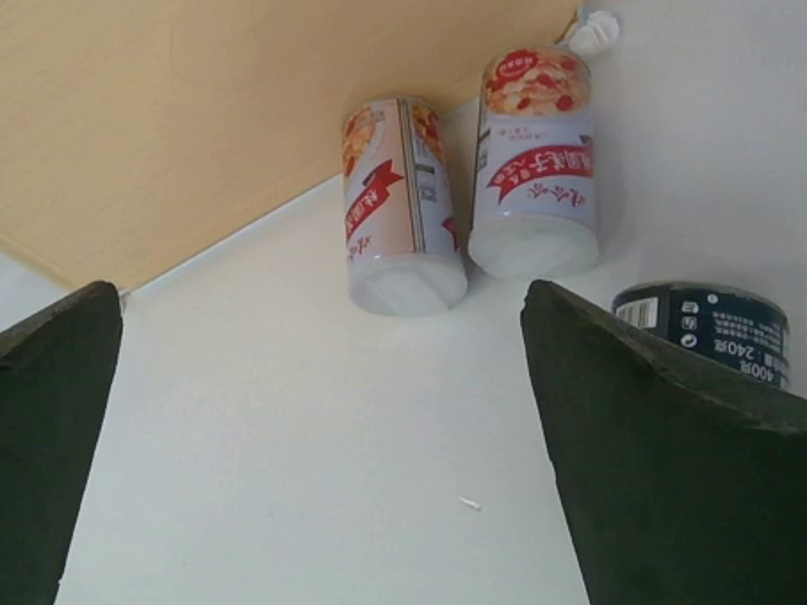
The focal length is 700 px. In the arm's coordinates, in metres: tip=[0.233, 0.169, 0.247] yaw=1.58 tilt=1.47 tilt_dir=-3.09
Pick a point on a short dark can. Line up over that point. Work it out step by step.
Short dark can: pixel (727, 324)
Going straight down, the gripper lands at: (533, 495)
Gap right in the image ~ 0.097 m
Gap up in the image ~ 0.044 m
Image right, in the arm's axes = (cos(yaw), sin(yaw)) = (cos(1.58), sin(1.58)) = (-0.009, 1.000)
Image up, in the arm's axes = (-sin(yaw), cos(yaw)) = (-1.000, -0.009)
Move = gap right * image right + gap up * image up = 0.097 * (-0.009, 1.000) + 0.044 * (-1.000, -0.009) = (-0.045, 0.097) m
New position = tip + move = (0.233, 0.169) + (-0.045, 0.097) = (0.188, 0.266) m
Distance to move = sqrt((-0.045)**2 + 0.097**2) = 0.107 m
Lined up already (within 0.02 m)? 0.107 >= 0.02, so no
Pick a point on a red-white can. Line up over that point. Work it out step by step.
Red-white can: pixel (533, 194)
Going straight down, the gripper lands at: (533, 495)
Gap right in the image ~ 0.032 m
Gap up in the image ~ 0.131 m
Image right, in the arm's axes = (cos(yaw), sin(yaw)) = (cos(1.58), sin(1.58)) = (-0.009, 1.000)
Image up, in the arm's axes = (-sin(yaw), cos(yaw)) = (-1.000, -0.009)
Move = gap right * image right + gap up * image up = 0.032 * (-0.009, 1.000) + 0.131 * (-1.000, -0.009) = (-0.131, 0.031) m
New position = tip + move = (0.233, 0.169) + (-0.131, 0.031) = (0.102, 0.200) m
Distance to move = sqrt((-0.131)**2 + 0.031**2) = 0.135 m
Lined up already (within 0.02 m)? 0.135 >= 0.02, so no
